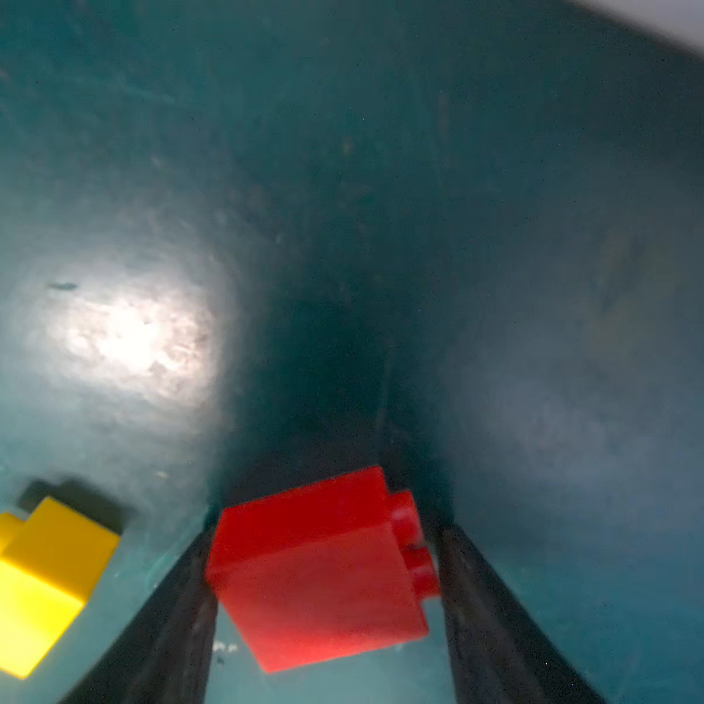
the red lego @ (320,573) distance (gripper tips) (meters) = 0.014
